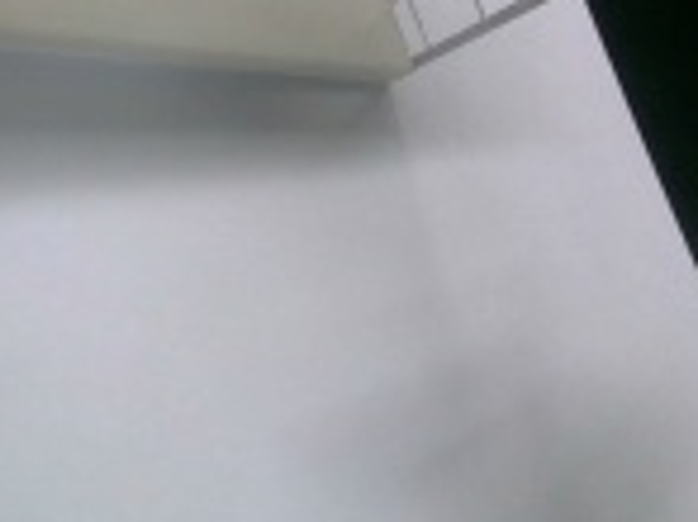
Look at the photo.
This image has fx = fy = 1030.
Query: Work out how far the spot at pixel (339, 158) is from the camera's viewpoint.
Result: The spot at pixel (339, 158) sits about 0.363 meters away.
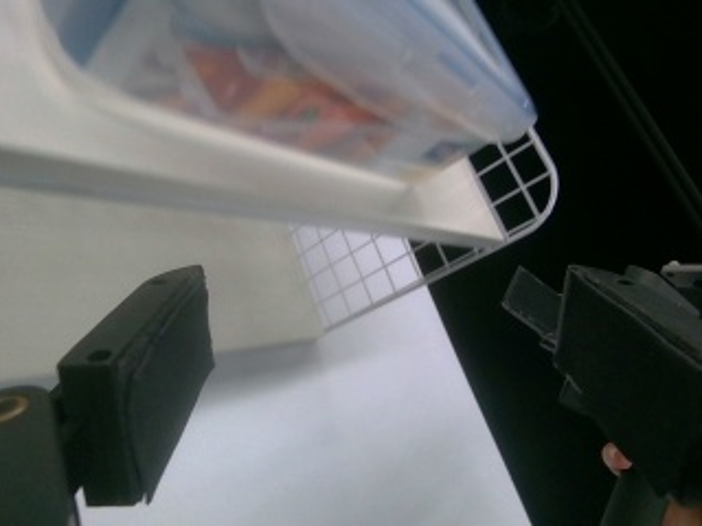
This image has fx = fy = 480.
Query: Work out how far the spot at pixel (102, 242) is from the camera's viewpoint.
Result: The spot at pixel (102, 242) sits about 0.308 meters away.
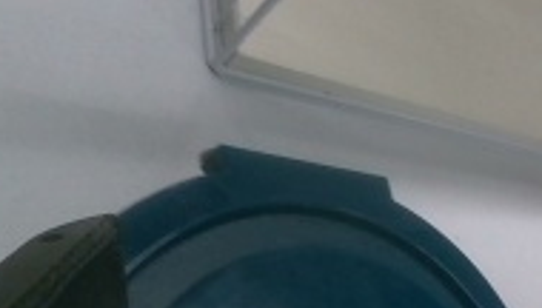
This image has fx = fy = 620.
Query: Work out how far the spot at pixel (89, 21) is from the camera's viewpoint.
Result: The spot at pixel (89, 21) sits about 0.219 meters away.
